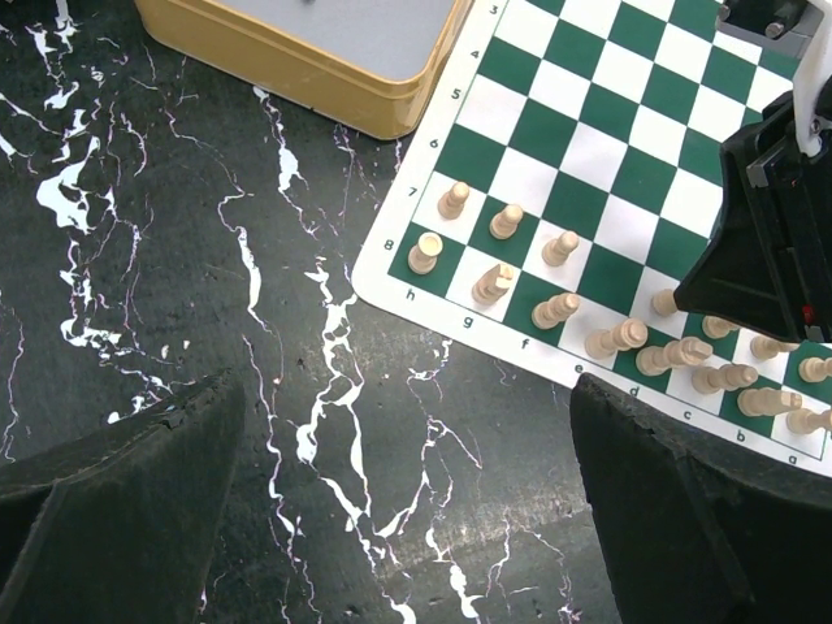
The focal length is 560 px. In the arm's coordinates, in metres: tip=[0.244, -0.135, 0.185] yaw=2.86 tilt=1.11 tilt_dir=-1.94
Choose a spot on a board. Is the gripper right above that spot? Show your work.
Board: pixel (596, 94)
Where the gripper would land: (360, 417)
Gap right in the image ≈ 0.153 m
Gap up in the image ≈ 0.215 m
Image right, in the arm's axes = (cos(yaw), sin(yaw)) = (cos(2.86), sin(2.86)) = (-0.961, 0.278)
Image up, in the arm's axes = (-sin(yaw), cos(yaw)) = (-0.278, -0.961)
Move = gap right × image right + gap up × image up = 0.153 × (-0.961, 0.278) + 0.215 × (-0.278, -0.961) = (-0.207, -0.164) m
Goal = tip + move = (0.244, -0.135) + (-0.207, -0.164) = (0.037, -0.299) m
Distance to move = √((-0.207)² + (-0.164)²) = 0.264 m
Lined up (within 0.02 m)? 0.264 ≥ 0.02, so no
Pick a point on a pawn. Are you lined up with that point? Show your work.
Pawn: pixel (560, 246)
Where the gripper would land: (360, 417)
Gap right in the image ≈ 0.113 m
Gap up in the image ≈ 0.098 m
Image right, in the arm's axes = (cos(yaw), sin(yaw)) = (cos(2.86), sin(2.86)) = (-0.961, 0.278)
Image up, in the arm's axes = (-sin(yaw), cos(yaw)) = (-0.278, -0.961)
Move = gap right × image right + gap up × image up = 0.113 × (-0.961, 0.278) + 0.098 × (-0.278, -0.961) = (-0.136, -0.063) m
Goal = tip + move = (0.244, -0.135) + (-0.136, -0.063) = (0.108, -0.198) m
Distance to move = √((-0.136)² + (-0.063)²) = 0.150 m
Lined up (within 0.02 m)? 0.150 ≥ 0.02, so no
